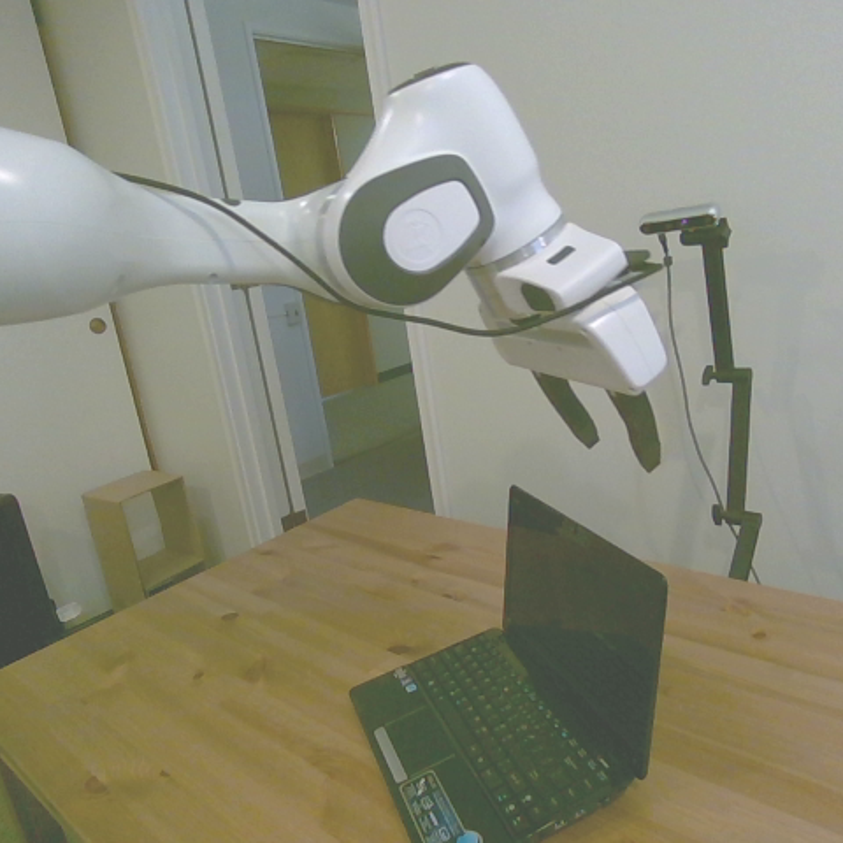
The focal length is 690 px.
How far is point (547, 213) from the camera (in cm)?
49.9
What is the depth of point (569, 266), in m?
0.479
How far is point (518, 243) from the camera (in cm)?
49.4
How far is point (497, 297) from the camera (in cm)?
52.1
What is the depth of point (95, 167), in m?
0.394
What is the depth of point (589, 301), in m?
0.481
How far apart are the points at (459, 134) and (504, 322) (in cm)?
18.6
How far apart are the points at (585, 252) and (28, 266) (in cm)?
33.6
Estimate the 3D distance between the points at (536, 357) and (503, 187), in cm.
16.3
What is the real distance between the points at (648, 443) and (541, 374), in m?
0.118
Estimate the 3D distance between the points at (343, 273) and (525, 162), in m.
0.151
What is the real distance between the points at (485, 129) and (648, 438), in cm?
27.1
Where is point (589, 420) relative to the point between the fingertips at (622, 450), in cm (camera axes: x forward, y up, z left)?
2.8, 2.7, 2.5
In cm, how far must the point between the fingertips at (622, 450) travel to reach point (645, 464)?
4.9
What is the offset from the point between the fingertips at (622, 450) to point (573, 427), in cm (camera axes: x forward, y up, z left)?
2.6, 2.0, 4.0
